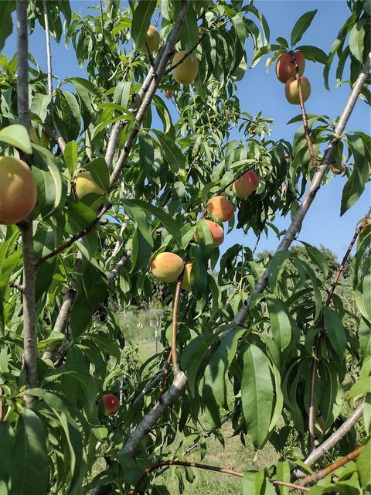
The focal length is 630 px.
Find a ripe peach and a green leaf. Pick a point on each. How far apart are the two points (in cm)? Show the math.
Ripe peach: pixel (167, 267), depth ≈ 117.1 cm
Green leaf: pixel (256, 394), depth ≈ 89.9 cm
Gap in the image plane ≈ 21.9 cm
Depth gap = 117.1 - 89.9 = 27.2 cm
Straight-line distance = √(gap in the image plane² + depth gap²) = √(21.9² + 27.2²) = 34.9 cm
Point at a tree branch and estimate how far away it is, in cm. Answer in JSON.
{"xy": [185, 465], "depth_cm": 94.4}
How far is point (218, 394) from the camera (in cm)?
91.0
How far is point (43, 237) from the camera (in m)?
0.920
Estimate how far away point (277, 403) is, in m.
0.908
